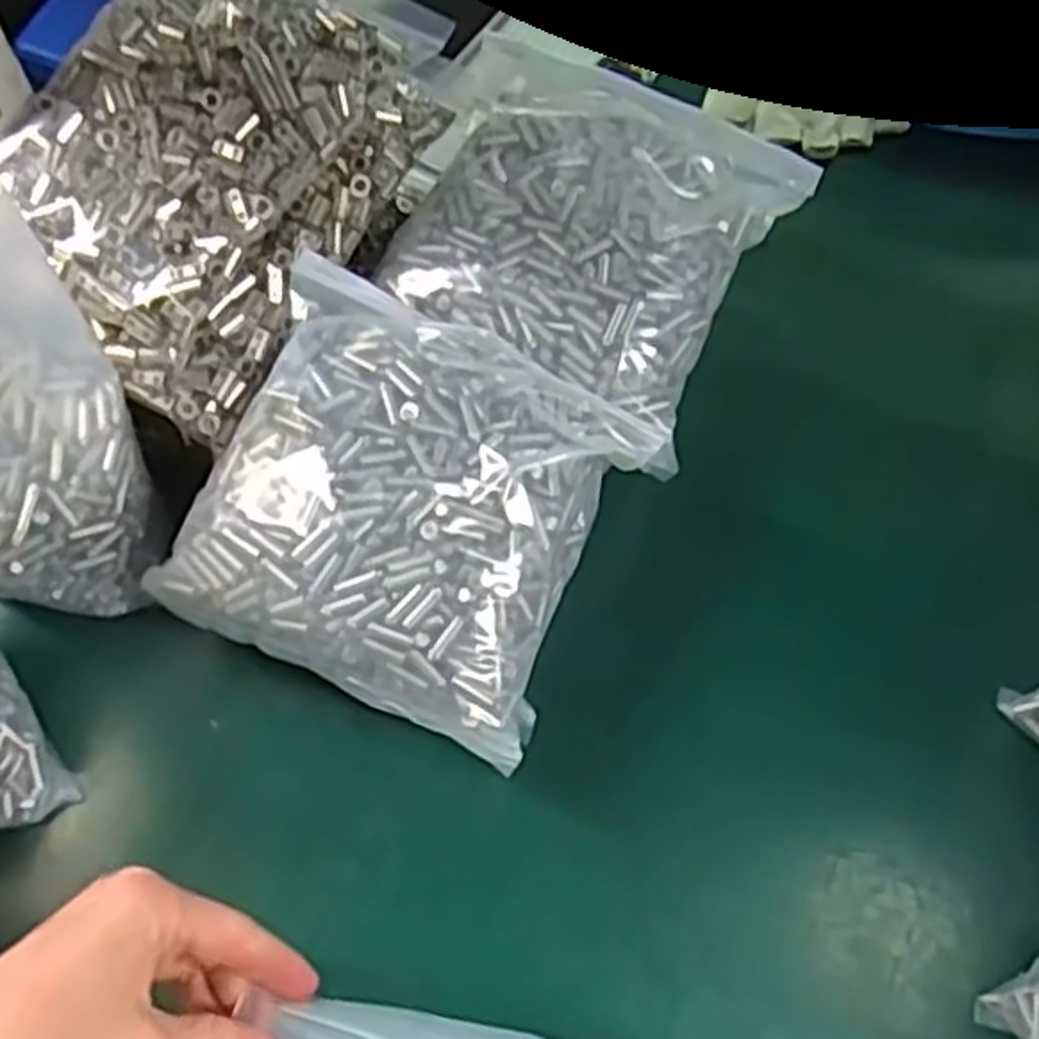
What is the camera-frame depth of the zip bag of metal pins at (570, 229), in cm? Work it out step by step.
Opposite edges: (434, 82), (757, 243)
True span across the view ~ 18.2 cm
Span in the image = sqrt((757 - 434)**2 + (243 - 82)**2) = 361 px
Focal length ~ 1060 px
Distance from the camera = focal length * true span / span in the image = 1060 * 18.2 / 361 = 53.4 cm
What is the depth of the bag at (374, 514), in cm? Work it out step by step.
Opposite edges: (293, 281), (667, 462)
True span across the view ~ 18.5 cm
Span in the image = sqrt((667 - 293)**2 + (462 - 281)**2) = 415 px
Distance from the camera = focal length * true span / span in the image = 1060 * 18.5 / 415 = 47.3 cm
